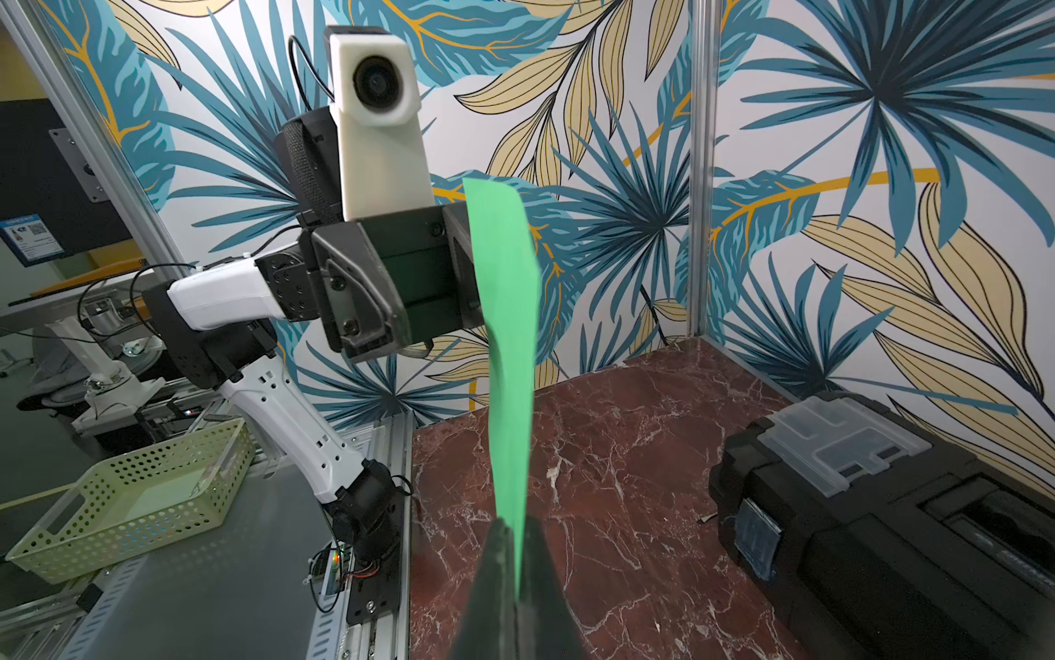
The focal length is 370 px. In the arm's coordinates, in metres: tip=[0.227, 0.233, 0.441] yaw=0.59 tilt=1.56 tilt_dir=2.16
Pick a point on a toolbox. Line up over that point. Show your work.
Toolbox: at (892, 544)
Where the gripper would land: (521, 535)
Error right in the picture ≈ 0.272 m
Error up in the picture ≈ 0.135 m (measured in the arm's xy plane; from this camera angle, the point appears below the landing spot)
Picture right, in the arm's axes = (cos(yaw), sin(yaw)) = (cos(0.59), sin(0.59)) = (0.831, 0.556)
Picture up, in the arm's axes = (-sin(yaw), cos(yaw)) = (-0.556, 0.831)
Move = error right * picture right + error up * picture up = 0.272 * (0.831, 0.556) + 0.135 * (-0.556, 0.831) = (0.151, 0.263) m
Target = tip + move = (0.227, 0.233) + (0.151, 0.263) = (0.378, 0.496) m
Distance to move = sqrt(0.151^2 + 0.263^2) = 0.303 m
Lined up before the move (within 0.02 m)? 0.303 >= 0.02, so no
